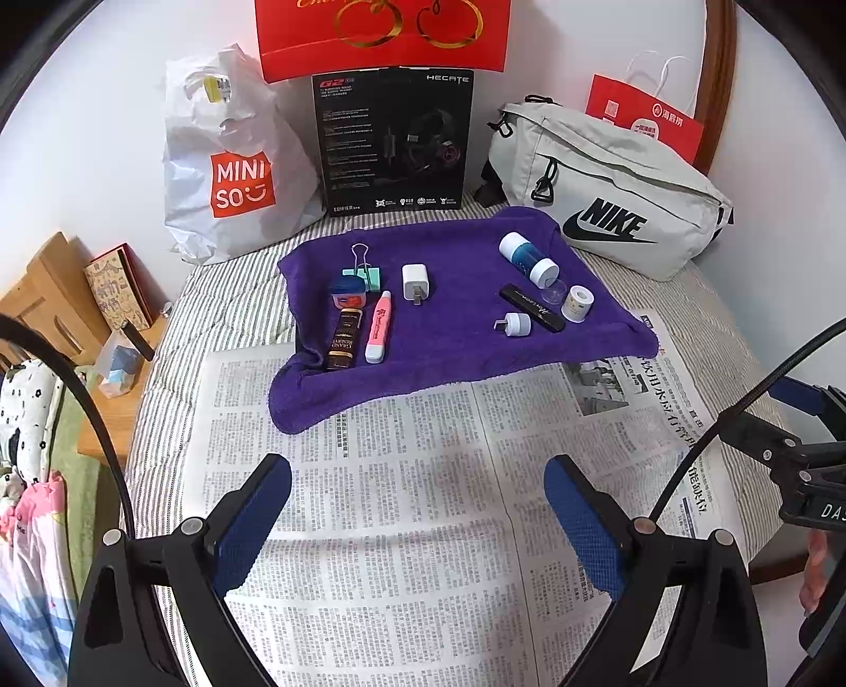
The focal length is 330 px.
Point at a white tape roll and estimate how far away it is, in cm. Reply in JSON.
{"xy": [578, 303], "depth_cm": 31.2}
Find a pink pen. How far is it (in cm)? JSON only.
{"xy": [378, 328], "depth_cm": 30.7}
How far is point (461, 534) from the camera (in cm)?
21.2
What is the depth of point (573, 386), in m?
0.29
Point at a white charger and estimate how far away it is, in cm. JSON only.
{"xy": [414, 283], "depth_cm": 32.7}
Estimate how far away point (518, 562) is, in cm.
19.8
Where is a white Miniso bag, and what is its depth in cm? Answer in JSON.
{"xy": [228, 175], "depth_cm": 29.5}
